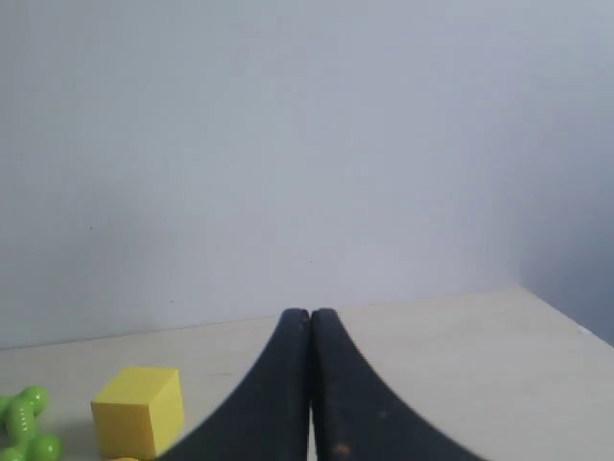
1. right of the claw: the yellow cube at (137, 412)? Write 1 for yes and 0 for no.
0
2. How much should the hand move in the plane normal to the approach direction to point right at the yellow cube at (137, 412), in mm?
150mm left and 246mm down
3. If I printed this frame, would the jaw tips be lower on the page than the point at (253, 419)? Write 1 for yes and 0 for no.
0
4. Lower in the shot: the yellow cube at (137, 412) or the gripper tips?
the yellow cube at (137, 412)
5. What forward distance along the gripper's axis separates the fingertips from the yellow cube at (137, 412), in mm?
approx. 241mm
